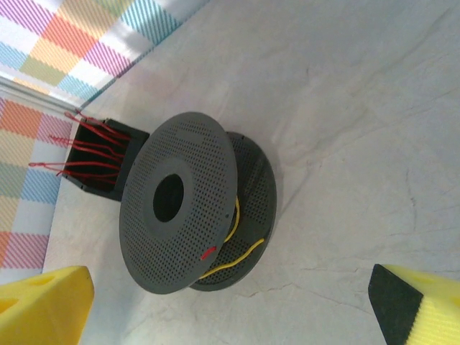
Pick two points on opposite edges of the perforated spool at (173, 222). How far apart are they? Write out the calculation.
Actual size ≈ 19.1 cm
Edge pixels: (159, 293), (197, 113)
Size in the image = sqrt((197 - 159)^2 + (293 - 113)^2) = 184 px
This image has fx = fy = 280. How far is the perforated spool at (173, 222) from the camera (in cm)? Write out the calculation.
Depth = focal length * actual size / size in the image = 280 * 19.1 / 184 = 29.1 cm
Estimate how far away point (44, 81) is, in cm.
75.8
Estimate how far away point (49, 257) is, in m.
0.694
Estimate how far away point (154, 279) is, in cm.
28.7
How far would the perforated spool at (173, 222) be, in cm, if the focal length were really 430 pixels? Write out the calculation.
Depth = focal length * actual size / size in the image = 430 * 19.1 / 184 = 44.6 cm
